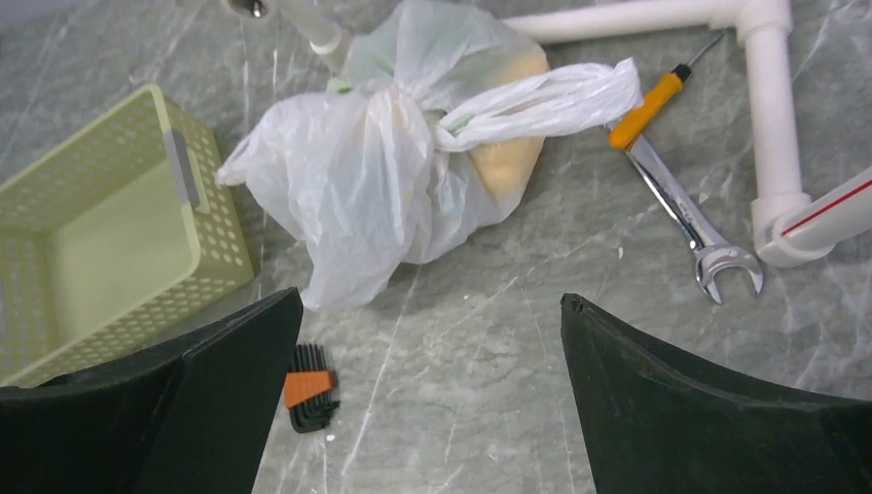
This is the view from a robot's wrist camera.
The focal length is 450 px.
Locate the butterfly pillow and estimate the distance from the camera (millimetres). no butterfly pillow visible
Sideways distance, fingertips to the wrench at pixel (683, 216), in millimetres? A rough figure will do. right by 187
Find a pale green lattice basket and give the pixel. (210, 220)
